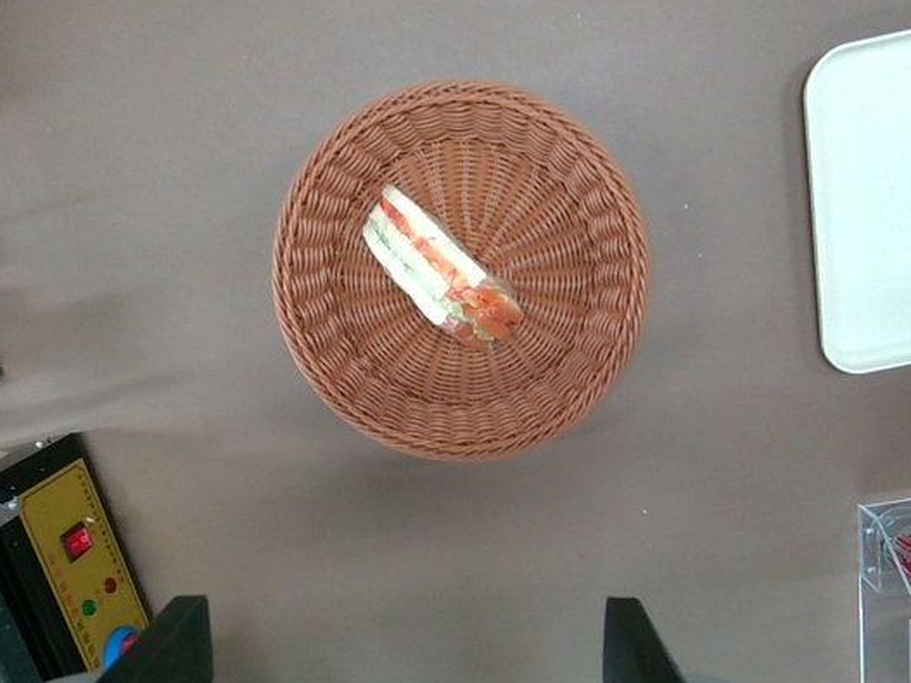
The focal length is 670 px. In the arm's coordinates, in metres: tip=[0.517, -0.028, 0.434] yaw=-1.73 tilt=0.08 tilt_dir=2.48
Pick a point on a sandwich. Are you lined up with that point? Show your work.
Sandwich: at (438, 268)
Spot straight below the gripper: (463, 340)
Error right in the picture ~ -0.014 m
Error up in the picture ~ 0.064 m
Picture right, in the arm's axes = (cos(yaw), sin(yaw)) = (cos(-1.73), sin(-1.73)) = (-0.159, -0.987)
Picture up, in the arm's axes = (-sin(yaw), cos(yaw)) = (0.987, -0.159)
Move = error right * picture right + error up * picture up = -0.014 * (-0.159, -0.987) + 0.064 * (0.987, -0.159) = (0.065, 0.004) m
Goal = tip + move = (0.517, -0.028) + (0.065, 0.004) = (0.582, -0.024) m
Distance to move = sqrt(0.065**2 + 0.004**2) = 0.065 m
Lined up (within 0.02 m)? 0.065 >= 0.02, so no
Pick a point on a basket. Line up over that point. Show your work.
Basket: at (322, 351)
Spot straight below the gripper: (463, 340)
Error right in the picture ~ -0.116 m
Error up in the picture ~ -0.005 m
Picture right, in the arm's axes = (cos(yaw), sin(yaw)) = (cos(-1.73), sin(-1.73)) = (-0.159, -0.987)
Picture up, in the arm's axes = (-sin(yaw), cos(yaw)) = (0.987, -0.159)
Move = error right * picture right + error up * picture up = -0.116 * (-0.159, -0.987) + (-0.005) * (0.987, -0.159) = (0.014, 0.115) m
Goal = tip + move = (0.517, -0.028) + (0.014, 0.115) = (0.531, 0.087) m
Distance to move = sqrt(0.014**2 + 0.115**2) = 0.116 m
Lined up before the move (within 0.02 m)? 0.116 >= 0.02, so no
